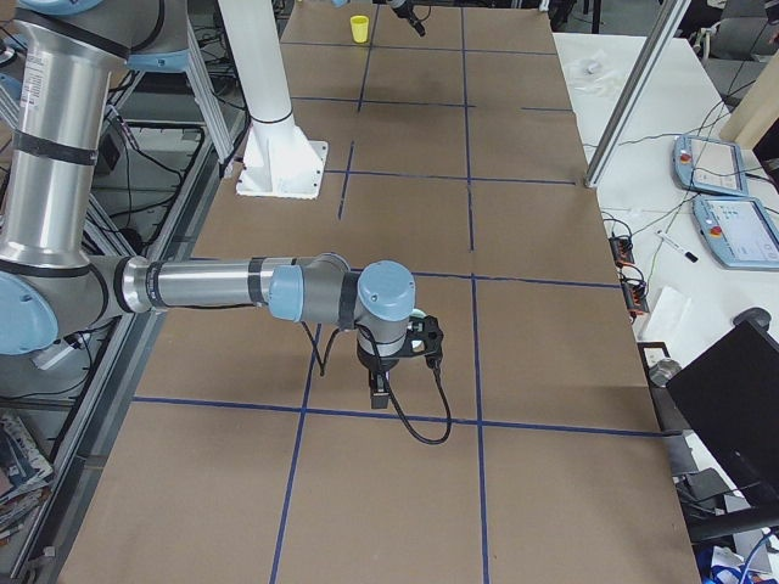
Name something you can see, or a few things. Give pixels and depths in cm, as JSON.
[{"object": "black monitor", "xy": [732, 392], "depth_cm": 82.1}, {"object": "aluminium frame post", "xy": [668, 22], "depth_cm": 101.7}, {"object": "stack of books", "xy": [26, 472], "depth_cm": 152.3}, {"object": "clear plastic bag", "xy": [594, 76], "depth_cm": 194.9}]
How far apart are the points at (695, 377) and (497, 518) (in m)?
0.490
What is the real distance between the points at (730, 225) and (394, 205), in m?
1.092
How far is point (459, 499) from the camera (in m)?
0.917
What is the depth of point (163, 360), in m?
1.090
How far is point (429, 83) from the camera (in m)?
1.781
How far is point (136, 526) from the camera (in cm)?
89.0
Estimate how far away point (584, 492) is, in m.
0.924
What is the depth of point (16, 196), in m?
0.558
